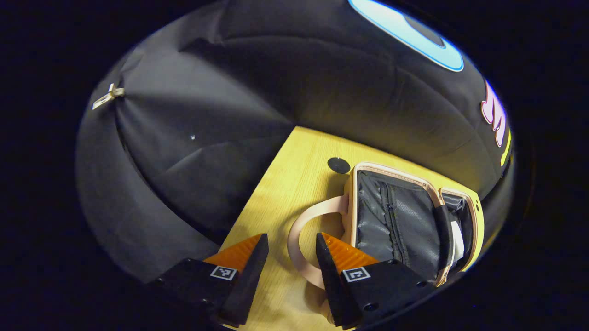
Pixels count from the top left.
Question: camera distance: the suitcase seen at (395,220) less than the point at (222,183)? (Y/N)
Answer: Y

Question: The small black round disc seen at (338,165) or the point at (314,231), which one's closer?
Answer: the point at (314,231)

Question: Depth estimate for the point at (221,104), please.
Answer: 28.1 cm

Question: Which is the more distant of the point at (283,262) and the point at (289,123)?
Answer: the point at (289,123)

Question: Which would the camera see as farther away: the point at (348,99) or the point at (243,179)?
Answer: the point at (243,179)

